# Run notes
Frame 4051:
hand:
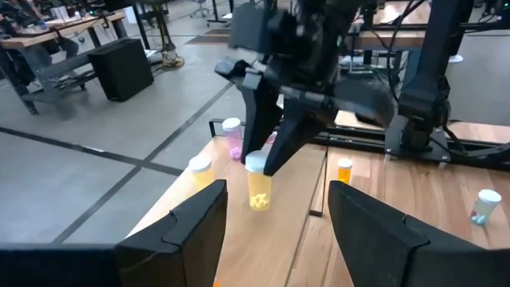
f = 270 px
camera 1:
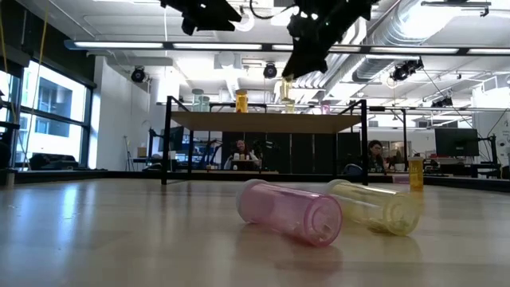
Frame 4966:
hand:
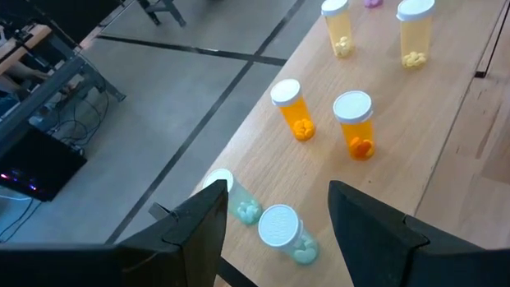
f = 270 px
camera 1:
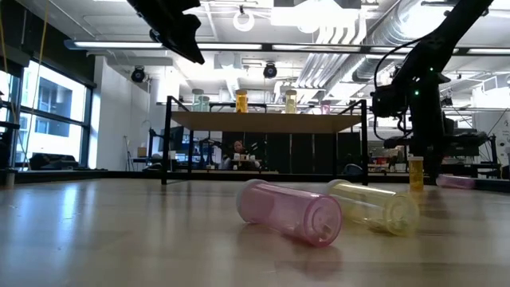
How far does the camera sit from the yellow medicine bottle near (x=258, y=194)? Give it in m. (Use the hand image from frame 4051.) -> 0.26 metres
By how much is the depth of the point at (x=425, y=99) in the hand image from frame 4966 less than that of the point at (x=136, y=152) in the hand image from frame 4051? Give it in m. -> 1.95 metres
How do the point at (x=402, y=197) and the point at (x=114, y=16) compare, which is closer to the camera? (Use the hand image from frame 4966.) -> the point at (x=402, y=197)
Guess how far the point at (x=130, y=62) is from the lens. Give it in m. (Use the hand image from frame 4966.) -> 3.09 metres
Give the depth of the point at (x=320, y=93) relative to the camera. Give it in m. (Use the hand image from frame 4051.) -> 0.23 metres
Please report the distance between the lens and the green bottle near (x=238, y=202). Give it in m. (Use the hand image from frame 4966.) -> 0.21 metres
